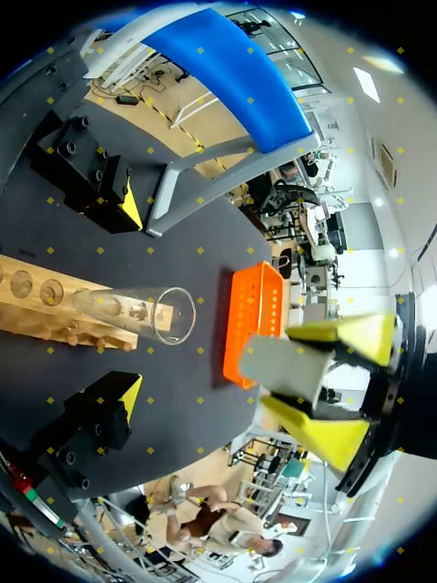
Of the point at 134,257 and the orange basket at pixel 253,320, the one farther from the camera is the orange basket at pixel 253,320.
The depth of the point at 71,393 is 7 inches.
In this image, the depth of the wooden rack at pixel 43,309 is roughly 6 inches.
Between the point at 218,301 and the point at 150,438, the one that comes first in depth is the point at 150,438.
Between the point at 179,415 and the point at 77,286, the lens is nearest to the point at 77,286.
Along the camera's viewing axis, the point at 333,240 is 178 inches out.
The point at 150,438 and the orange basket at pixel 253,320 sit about 13 inches from each other.
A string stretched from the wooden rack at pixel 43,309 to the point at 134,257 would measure 6 inches.
